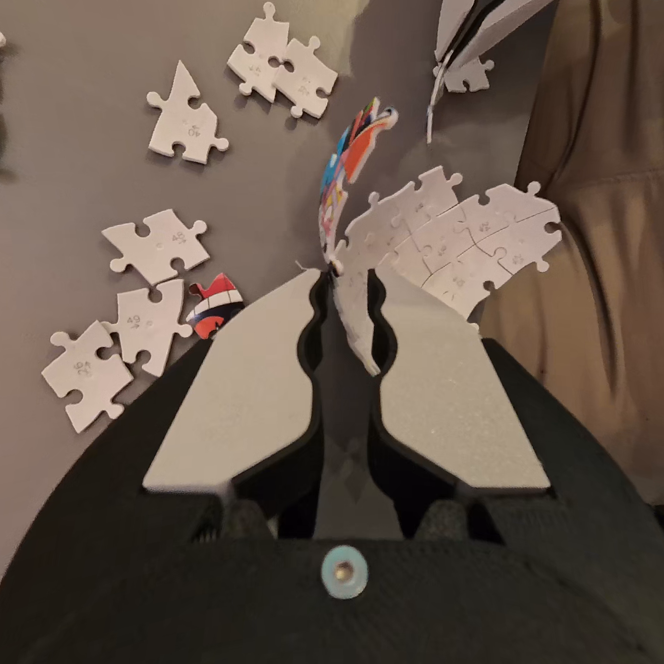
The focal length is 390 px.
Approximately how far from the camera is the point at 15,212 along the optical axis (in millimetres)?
149

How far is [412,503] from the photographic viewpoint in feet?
0.245

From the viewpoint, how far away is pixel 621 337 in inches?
10.44

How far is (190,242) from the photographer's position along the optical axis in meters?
0.166

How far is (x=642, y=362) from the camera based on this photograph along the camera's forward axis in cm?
26.6

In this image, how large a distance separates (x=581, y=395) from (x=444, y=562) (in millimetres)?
261

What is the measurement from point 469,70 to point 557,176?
17.1 centimetres

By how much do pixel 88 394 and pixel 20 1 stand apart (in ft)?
0.511

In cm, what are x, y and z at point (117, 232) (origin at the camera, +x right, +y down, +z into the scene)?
(-8.6, -4.1, 15.8)

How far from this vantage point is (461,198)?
21.1 cm

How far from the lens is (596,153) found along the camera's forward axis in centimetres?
29.8

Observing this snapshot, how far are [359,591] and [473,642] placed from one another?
0.54 inches

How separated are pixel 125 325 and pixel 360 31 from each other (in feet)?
0.607

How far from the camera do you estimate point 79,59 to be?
6.04 inches

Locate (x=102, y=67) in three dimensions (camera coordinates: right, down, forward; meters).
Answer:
(-0.094, -0.111, 0.156)

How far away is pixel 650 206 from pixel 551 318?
4.68 inches

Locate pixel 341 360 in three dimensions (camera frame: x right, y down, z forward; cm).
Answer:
(0.5, 1.2, 19.1)

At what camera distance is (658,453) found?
10.81 inches
